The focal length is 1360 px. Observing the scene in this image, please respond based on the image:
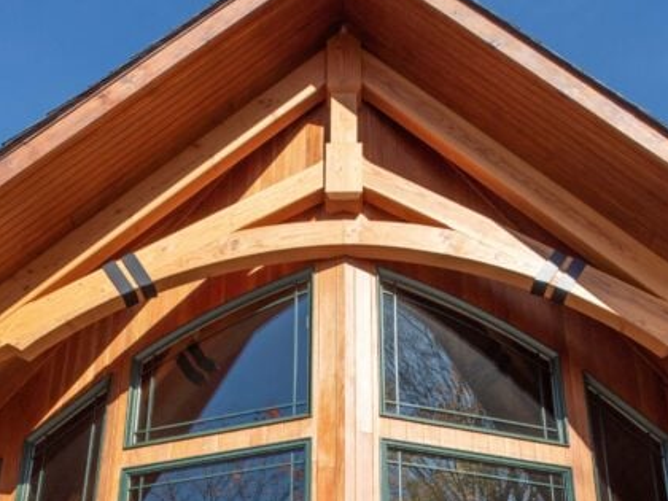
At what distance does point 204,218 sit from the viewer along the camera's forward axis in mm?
8575

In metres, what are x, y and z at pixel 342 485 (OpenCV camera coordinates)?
(0.05, 1.25, 7.22)

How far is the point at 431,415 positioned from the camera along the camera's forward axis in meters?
7.74

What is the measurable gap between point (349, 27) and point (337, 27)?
8 centimetres

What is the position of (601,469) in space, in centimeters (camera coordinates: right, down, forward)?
(157, 129, 798)

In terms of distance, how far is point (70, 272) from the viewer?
8301mm

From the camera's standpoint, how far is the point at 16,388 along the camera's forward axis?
867cm

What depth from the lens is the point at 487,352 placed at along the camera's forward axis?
821 centimetres

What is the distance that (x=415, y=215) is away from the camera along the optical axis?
8.32 m

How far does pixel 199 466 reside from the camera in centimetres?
764

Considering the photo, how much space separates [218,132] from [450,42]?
162 centimetres

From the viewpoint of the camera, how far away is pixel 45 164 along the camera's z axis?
25.7 feet

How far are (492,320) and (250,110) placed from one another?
2140mm

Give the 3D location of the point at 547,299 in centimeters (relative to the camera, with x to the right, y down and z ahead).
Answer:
(128, 30, 815)

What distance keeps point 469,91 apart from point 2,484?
380 cm

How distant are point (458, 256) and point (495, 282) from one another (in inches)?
21.7

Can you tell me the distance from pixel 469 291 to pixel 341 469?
1.65 meters

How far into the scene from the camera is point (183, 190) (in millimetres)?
8677
